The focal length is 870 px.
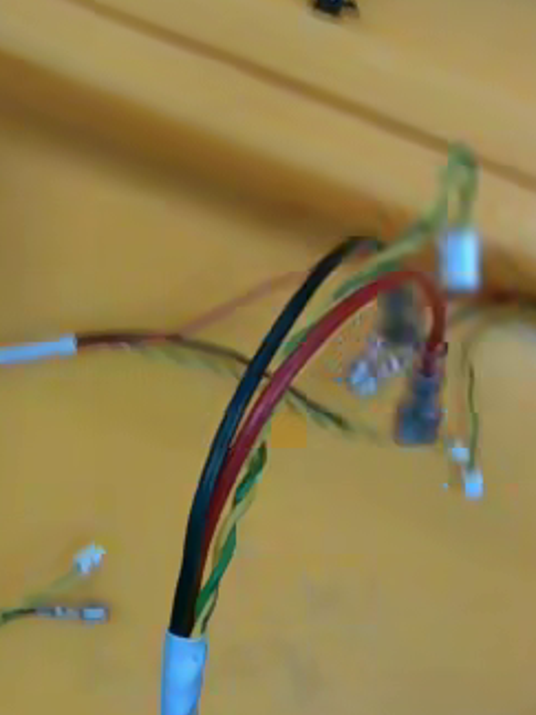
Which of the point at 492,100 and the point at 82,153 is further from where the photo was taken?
the point at 82,153

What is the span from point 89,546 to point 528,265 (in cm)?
15.0

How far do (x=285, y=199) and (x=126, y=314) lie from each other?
5.7 centimetres

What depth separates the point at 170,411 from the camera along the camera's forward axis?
261 millimetres

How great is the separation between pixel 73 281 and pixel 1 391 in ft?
0.130

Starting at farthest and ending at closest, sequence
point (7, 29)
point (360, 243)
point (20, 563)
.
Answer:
point (20, 563)
point (360, 243)
point (7, 29)

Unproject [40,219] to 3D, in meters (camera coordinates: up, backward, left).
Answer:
(0.040, -0.246, 0.066)

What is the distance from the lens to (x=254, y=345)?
10.28 inches

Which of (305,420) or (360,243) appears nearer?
(360,243)

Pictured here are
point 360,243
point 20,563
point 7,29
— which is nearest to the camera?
point 7,29

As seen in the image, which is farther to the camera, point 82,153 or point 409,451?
point 409,451

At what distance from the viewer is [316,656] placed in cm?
28.2

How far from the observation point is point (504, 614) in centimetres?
28.8

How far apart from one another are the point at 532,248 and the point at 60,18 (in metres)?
0.115

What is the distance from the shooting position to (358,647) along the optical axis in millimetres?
284

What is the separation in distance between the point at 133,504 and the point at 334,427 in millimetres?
65

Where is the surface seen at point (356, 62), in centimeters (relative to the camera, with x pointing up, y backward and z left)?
(6.4, -18.9, -1.9)

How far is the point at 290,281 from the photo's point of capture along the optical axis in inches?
10.20

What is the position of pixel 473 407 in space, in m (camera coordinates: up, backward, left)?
(-0.015, -0.274, -0.062)

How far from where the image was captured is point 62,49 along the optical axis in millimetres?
179

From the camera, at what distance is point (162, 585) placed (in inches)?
10.65

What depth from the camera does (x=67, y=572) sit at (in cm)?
26.5

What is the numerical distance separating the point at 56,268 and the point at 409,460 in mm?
122
